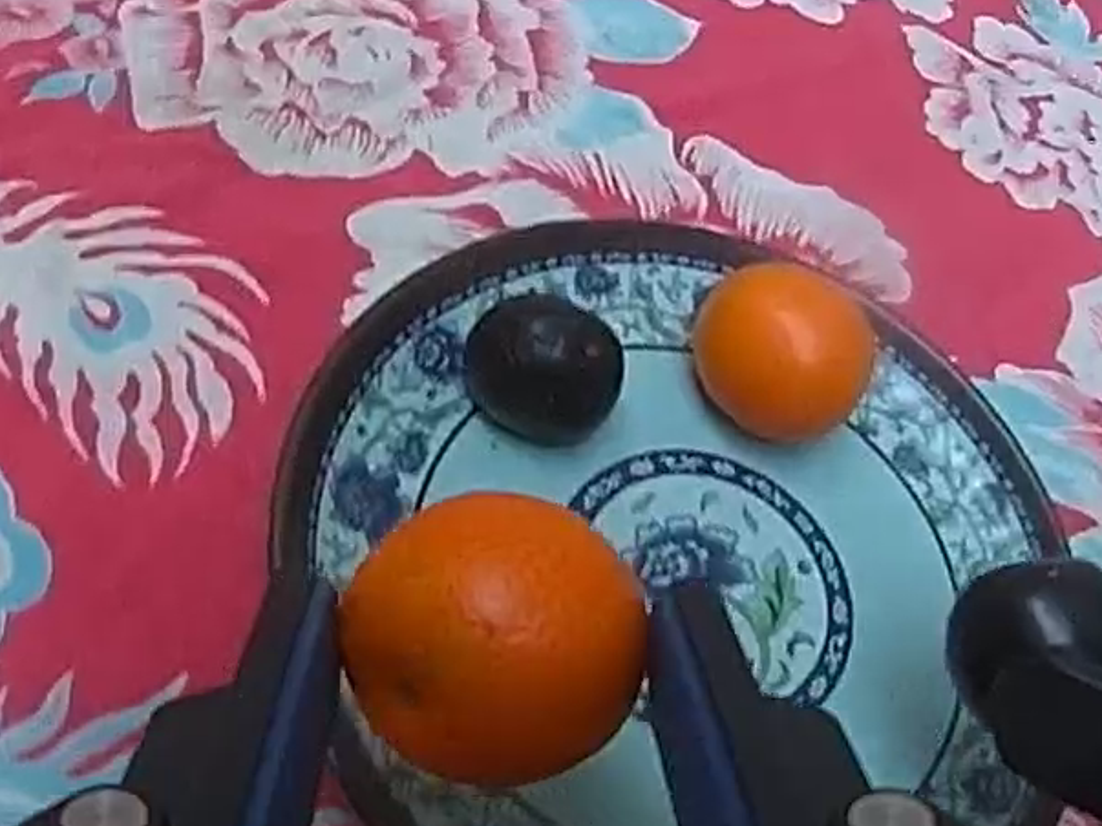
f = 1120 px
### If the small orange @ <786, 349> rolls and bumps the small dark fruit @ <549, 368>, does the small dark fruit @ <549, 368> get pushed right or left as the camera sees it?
left

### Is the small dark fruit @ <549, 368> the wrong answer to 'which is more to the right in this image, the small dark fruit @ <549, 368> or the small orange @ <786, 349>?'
yes

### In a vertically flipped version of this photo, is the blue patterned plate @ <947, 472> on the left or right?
right

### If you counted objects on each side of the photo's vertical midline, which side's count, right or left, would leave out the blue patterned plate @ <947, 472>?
left

